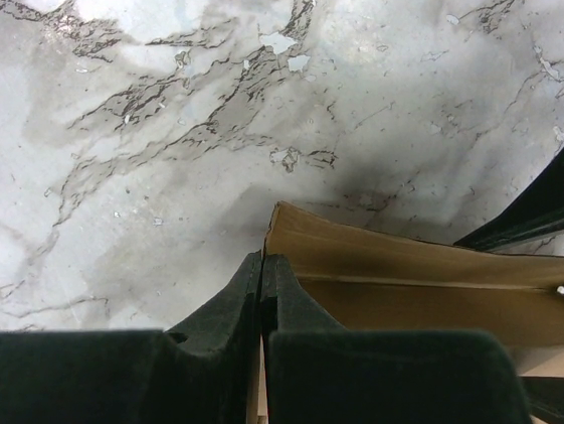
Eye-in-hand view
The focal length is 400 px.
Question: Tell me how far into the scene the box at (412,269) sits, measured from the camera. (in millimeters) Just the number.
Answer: 178

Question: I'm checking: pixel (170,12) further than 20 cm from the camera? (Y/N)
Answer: N.

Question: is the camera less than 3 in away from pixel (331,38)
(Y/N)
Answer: N.

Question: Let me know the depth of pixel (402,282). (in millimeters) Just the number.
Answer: 184

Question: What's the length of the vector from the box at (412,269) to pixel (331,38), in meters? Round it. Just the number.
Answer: 0.10

